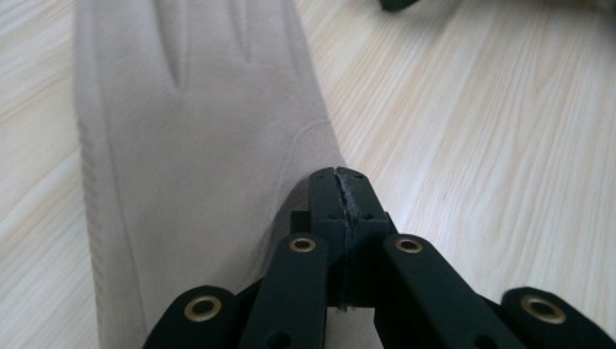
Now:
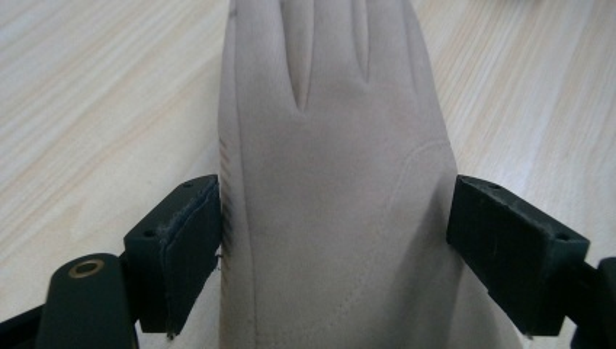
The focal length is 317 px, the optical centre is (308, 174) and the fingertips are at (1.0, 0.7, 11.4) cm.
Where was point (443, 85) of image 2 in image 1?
[338, 114]
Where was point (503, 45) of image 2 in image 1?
[399, 80]
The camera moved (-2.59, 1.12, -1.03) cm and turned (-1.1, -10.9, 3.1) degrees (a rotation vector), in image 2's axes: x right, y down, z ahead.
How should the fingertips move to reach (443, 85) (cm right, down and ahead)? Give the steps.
In image 1: (338, 114)
Lens distortion: small
Without the rotation = (338, 114) rotated by (1.1, 10.9, -3.1) degrees = (397, 102)
Parallax in x = 397 - 443 = -46 px
Pixels from centre = 397 - 308 = 89 px
Depth = (focal length × move right - pixels from centre × move ahead) / parallax = (317 × (-2.59) - 89 × (-1.03)) / (-46) = (-821.03 - (-91.67)) / (-46) = -729.36 / (-46) = 15.9 cm
Right of the camera = (x - centre x) × depth / focal length = (443 - 308) × 15.9 / 317 = 6.8 cm
Down from the camera = (y - centre y) × depth / focal length = (85 - 174) × 15.9 / 317 = -4.5 cm
Offset = (right, down, depth) - fingertips = (6.8, -4.5, 15.9) - (1.0, 0.7, 11.4) = (5.8, -5.2, 4.5) cm
Between the fingers? no
